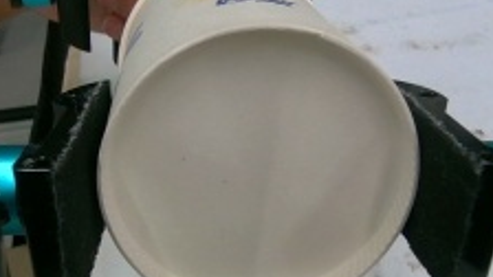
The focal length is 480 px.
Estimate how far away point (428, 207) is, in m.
0.084
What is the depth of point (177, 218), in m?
0.085
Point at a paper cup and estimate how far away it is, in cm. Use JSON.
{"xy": [260, 148], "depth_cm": 8.0}
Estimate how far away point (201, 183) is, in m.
0.082
